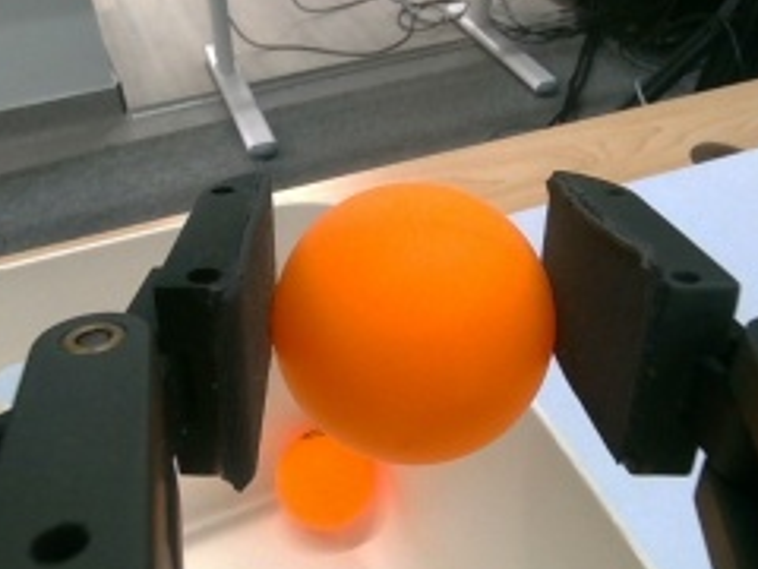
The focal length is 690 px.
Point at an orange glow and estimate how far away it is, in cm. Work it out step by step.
Position in the image: (330, 482)
Endpoints: (283, 461), (368, 509)
Size in the image = √((368 − 283)² + (509 − 461)²) = 98 px
Actual size ≈ 3.9 cm
Depth = focal length × actual size ÷ size in the image = 690 × 3.9 ÷ 98 = 27.5 cm
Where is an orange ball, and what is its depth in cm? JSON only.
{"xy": [415, 324], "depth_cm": 10.0}
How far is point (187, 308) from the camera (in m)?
0.081
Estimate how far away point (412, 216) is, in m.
0.108
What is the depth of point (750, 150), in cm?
49.5
